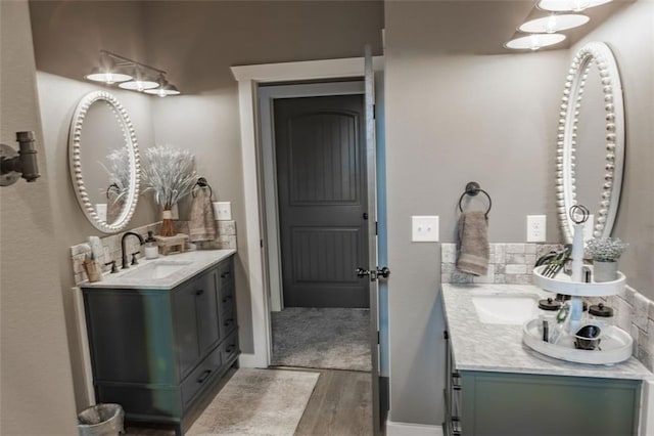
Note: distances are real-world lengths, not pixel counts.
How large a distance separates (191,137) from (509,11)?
7.21ft

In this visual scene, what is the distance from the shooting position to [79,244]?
252 centimetres

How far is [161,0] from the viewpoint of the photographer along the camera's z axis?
3.13m

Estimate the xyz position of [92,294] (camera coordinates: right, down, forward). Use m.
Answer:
(-1.29, 0.42, 2.49)

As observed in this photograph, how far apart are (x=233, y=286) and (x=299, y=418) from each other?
3.45 ft

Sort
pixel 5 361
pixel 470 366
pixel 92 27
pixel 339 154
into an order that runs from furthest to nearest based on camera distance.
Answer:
1. pixel 339 154
2. pixel 92 27
3. pixel 470 366
4. pixel 5 361

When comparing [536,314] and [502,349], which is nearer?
[502,349]

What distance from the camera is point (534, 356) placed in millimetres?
1438

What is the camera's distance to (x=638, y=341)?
138 centimetres

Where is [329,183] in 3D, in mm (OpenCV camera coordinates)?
(25, -335, 4430)

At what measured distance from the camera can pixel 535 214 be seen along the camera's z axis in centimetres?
210

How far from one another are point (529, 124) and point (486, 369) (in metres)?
1.19

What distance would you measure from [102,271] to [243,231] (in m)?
0.97

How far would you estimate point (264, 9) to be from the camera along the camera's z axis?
3057 mm

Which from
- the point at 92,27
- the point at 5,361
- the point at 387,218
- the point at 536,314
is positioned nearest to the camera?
the point at 5,361

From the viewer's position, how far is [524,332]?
60.4 inches

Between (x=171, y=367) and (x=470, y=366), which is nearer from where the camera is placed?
(x=470, y=366)

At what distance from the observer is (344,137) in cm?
434

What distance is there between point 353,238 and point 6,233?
3785 millimetres

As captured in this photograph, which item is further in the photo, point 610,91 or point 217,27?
point 217,27

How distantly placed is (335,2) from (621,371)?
262 cm

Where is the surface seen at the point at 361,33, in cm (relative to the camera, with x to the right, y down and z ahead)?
(23, -122, 299)

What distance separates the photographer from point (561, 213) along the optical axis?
2.01 metres
